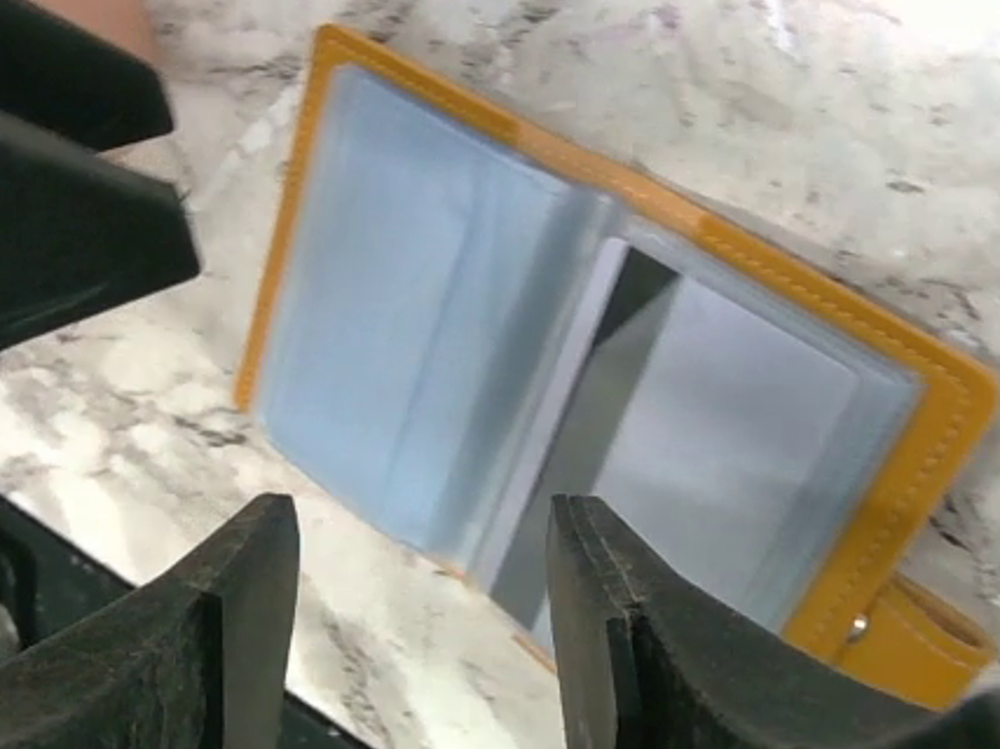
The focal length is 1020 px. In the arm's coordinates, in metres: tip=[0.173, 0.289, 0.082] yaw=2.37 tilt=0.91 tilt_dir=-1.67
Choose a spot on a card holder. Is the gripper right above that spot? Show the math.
Card holder: pixel (535, 335)
Going straight down, the gripper lands at: (623, 434)
Error right in the image ≈ -0.020 m
Error up in the image ≈ 0.017 m
Image right, in the arm's axes = (cos(yaw), sin(yaw)) = (cos(2.37), sin(2.37)) = (-0.717, 0.697)
Image up, in the arm's axes = (-sin(yaw), cos(yaw)) = (-0.697, -0.717)
Move = error right × image right + error up × image up = -0.020 × (-0.717, 0.697) + 0.017 × (-0.697, -0.717) = (0.002, -0.026) m
Target = tip + move = (0.173, 0.289) + (0.002, -0.026) = (0.175, 0.263) m
Distance to move = √(0.002² + (-0.026)²) = 0.026 m
Lined up (within 0.02 m)? 0.026 ≥ 0.02, so no
